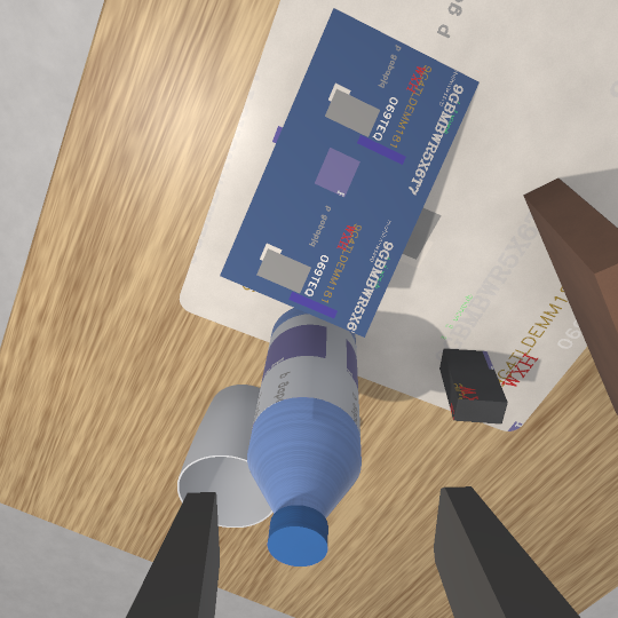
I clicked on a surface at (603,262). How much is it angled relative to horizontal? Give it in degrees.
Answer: 89
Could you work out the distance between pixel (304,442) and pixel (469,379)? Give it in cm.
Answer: 15.5
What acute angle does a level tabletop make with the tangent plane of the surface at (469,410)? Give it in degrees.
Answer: 0
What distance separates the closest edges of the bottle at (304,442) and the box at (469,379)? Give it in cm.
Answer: 6.7
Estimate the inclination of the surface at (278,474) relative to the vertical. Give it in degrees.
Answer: 29
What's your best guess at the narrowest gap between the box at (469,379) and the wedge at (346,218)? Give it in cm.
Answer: 8.4
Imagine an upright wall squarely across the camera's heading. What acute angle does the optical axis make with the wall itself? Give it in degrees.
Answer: 29
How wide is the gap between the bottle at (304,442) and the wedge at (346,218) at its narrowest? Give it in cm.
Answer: 2.6
